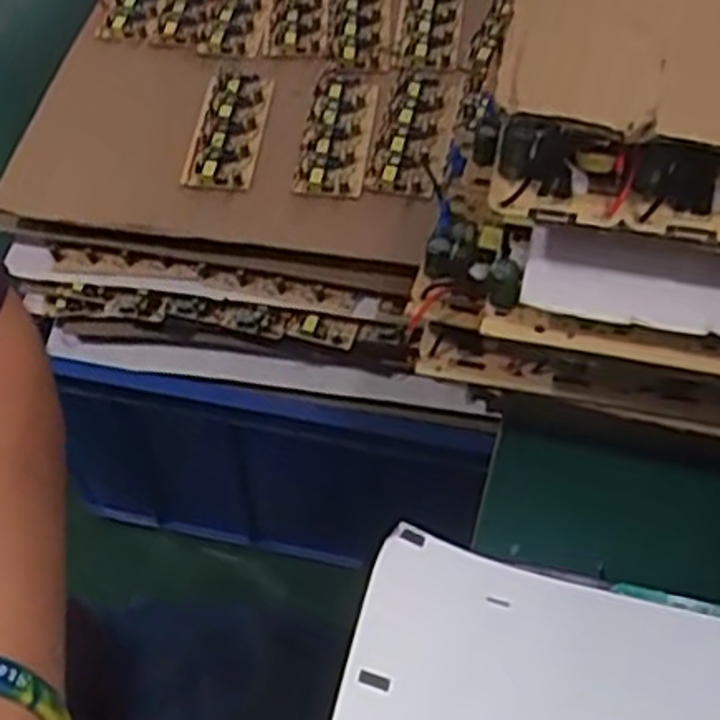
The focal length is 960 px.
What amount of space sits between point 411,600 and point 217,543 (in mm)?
963

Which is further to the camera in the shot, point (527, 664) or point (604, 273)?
point (604, 273)

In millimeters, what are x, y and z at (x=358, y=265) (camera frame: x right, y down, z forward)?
(-2, -77, 798)

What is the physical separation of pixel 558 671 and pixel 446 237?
0.475 feet

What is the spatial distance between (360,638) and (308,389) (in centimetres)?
66.3

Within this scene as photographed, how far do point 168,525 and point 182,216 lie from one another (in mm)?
371

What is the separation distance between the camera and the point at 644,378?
1.041 ft

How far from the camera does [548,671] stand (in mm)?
235

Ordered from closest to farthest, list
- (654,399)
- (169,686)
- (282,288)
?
(654,399)
(169,686)
(282,288)

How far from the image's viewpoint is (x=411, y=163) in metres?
0.84

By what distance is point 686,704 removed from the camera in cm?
23.2

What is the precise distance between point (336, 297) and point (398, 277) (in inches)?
2.28

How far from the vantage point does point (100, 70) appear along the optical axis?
3.253 feet

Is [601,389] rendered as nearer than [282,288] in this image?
Yes

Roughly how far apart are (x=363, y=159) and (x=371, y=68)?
123mm

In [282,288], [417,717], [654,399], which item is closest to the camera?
[417,717]

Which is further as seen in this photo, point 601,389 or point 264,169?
point 264,169

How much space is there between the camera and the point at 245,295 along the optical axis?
835 mm

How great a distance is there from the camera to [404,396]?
2.865 feet

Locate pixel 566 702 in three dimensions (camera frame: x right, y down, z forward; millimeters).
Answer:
(50, 83, 232)

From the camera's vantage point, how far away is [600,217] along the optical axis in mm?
252

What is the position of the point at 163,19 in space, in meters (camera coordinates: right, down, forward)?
(-0.196, -0.338, 0.963)

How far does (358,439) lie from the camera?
87.0cm
